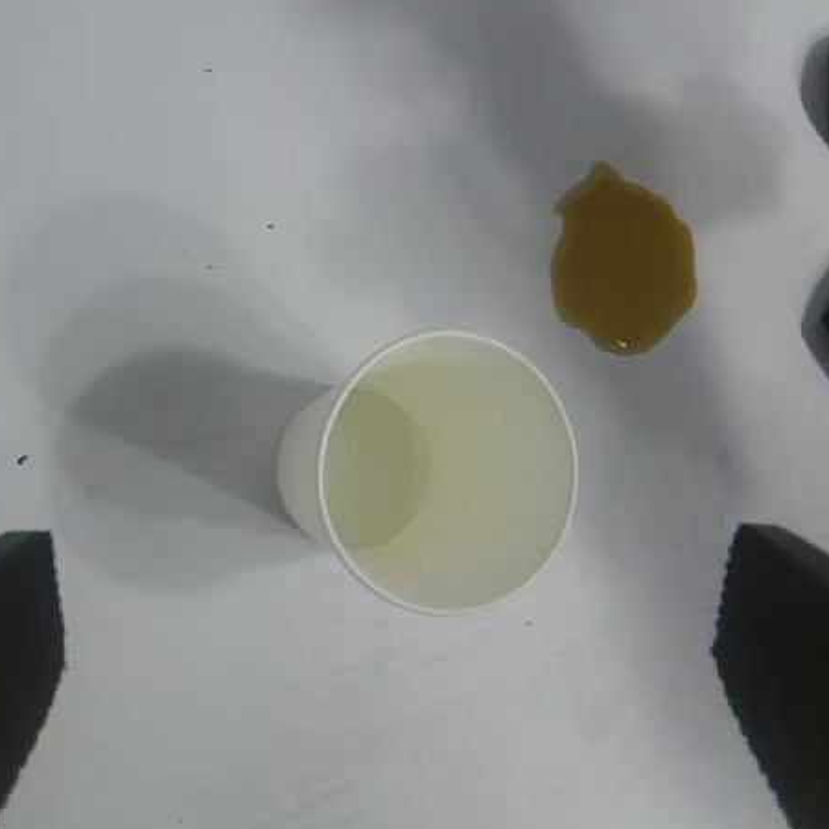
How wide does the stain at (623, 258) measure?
Roughly 66 millimetres.

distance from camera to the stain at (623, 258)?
Approximately 346 millimetres.

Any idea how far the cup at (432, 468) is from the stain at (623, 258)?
It's about 111 millimetres.

